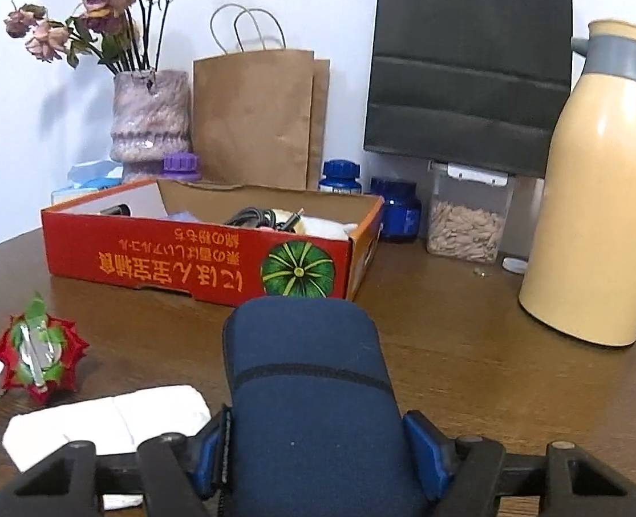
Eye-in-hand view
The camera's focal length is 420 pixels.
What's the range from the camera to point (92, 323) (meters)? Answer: 0.30 meters
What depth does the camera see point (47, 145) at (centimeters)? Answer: 79 centimeters
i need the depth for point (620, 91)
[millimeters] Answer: 287 millimeters
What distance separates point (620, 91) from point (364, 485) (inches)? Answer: 15 inches
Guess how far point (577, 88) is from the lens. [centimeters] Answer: 34 centimeters
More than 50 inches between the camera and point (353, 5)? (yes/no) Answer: No
